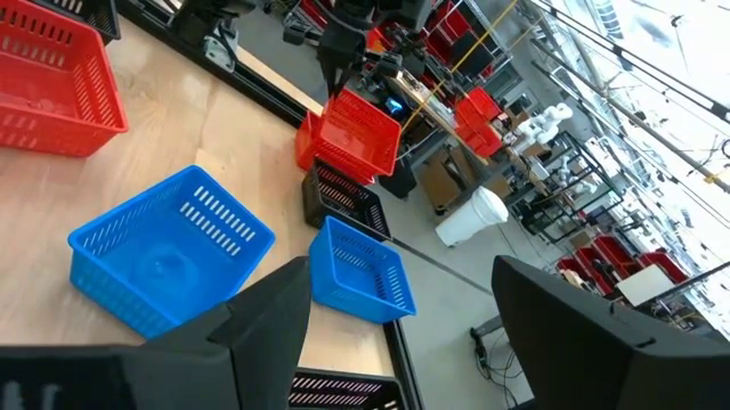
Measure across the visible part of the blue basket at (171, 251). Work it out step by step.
True size ≈ 15.2 cm
Edge pixels: (90, 298), (247, 210)
Apparent size = √((247 − 90)² + (298 − 210)²) = 180 px
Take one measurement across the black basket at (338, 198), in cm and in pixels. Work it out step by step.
True size ≈ 16.1 cm
Edge pixels: (302, 185), (389, 234)
Apparent size = √((389 − 302)² + (234 − 185)²) = 100 px
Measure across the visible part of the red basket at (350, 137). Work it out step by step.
True size ≈ 18.6 cm
Edge pixels: (302, 125), (397, 146)
Apparent size = √((397 − 302)² + (146 − 125)²) = 97 px
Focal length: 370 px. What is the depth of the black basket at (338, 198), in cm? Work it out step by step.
Depth = focal length × true size / apparent size = 370 × 16.1 / 100 = 59.6 cm
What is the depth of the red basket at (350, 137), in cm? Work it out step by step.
Depth = focal length × true size / apparent size = 370 × 18.6 / 97 = 70.9 cm
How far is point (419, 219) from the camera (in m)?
3.32
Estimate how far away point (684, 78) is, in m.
3.67
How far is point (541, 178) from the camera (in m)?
3.50
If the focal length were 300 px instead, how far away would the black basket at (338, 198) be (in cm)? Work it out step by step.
Depth = focal length × true size / apparent size = 300 × 16.1 / 100 = 48.3 cm
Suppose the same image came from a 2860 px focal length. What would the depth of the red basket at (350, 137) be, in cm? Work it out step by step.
Depth = focal length × true size / apparent size = 2860 × 18.6 / 97 = 548.4 cm
